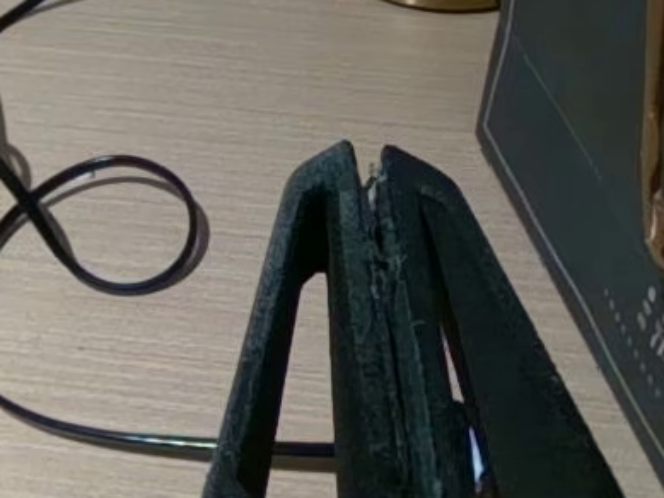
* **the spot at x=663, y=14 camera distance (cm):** 26.8
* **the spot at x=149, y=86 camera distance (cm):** 48.4
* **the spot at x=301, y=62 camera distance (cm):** 50.3
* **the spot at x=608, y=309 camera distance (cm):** 36.9
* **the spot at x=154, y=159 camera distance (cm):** 44.8
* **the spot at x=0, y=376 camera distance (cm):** 36.3
